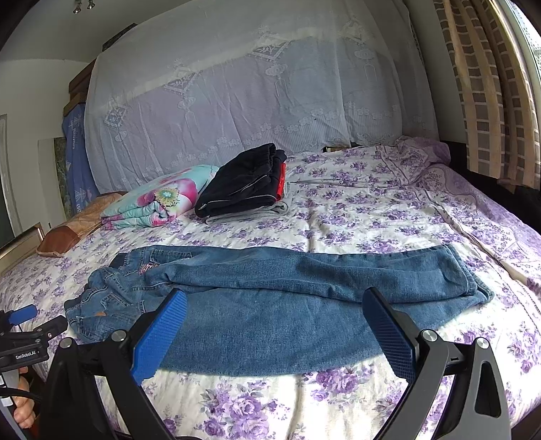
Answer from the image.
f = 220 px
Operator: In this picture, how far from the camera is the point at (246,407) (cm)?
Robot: 14.3
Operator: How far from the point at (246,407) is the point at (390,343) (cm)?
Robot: 15.3
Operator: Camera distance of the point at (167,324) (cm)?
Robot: 8.5
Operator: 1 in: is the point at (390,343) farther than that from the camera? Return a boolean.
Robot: True
